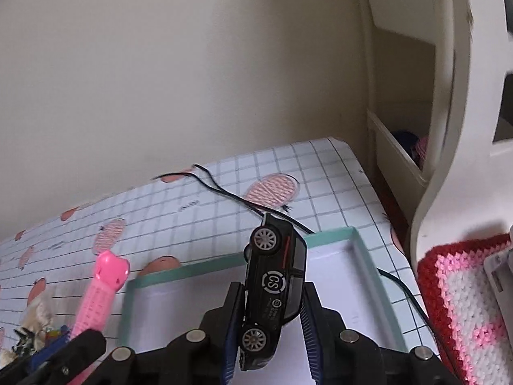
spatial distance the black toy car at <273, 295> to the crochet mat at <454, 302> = 19 cm.
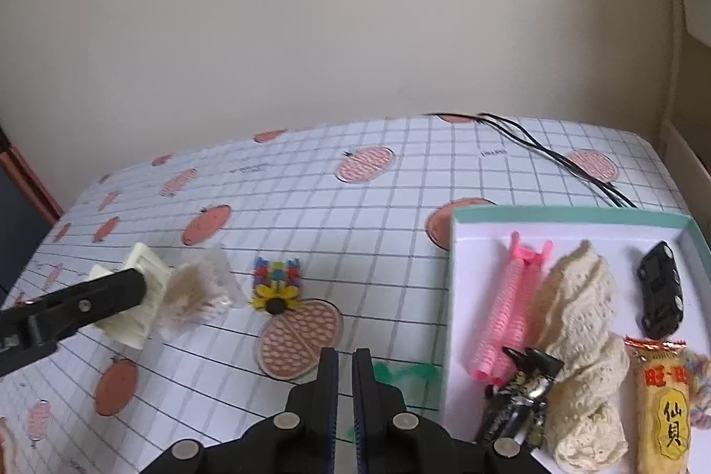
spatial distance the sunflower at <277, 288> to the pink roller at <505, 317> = 15 cm.
